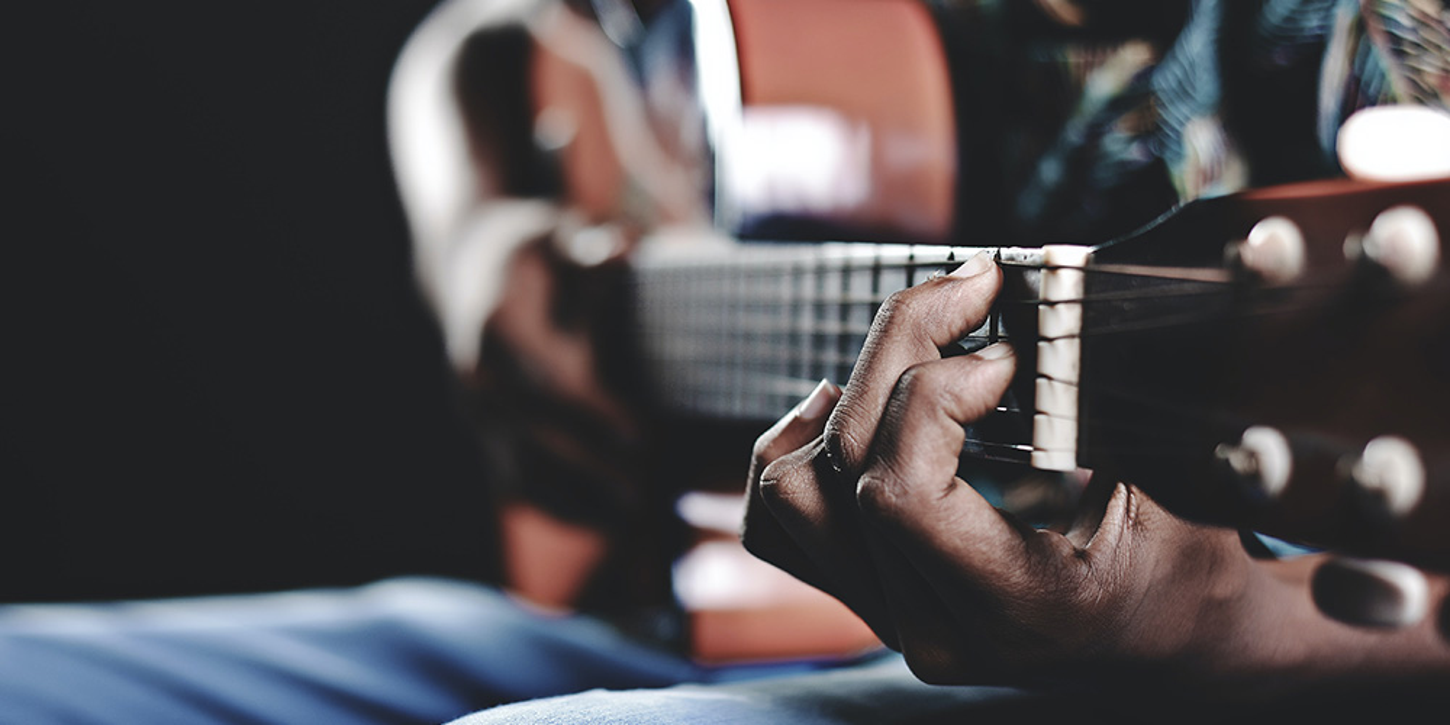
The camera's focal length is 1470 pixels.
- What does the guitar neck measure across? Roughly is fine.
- ~41 millimeters
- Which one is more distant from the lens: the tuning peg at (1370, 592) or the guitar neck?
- the guitar neck
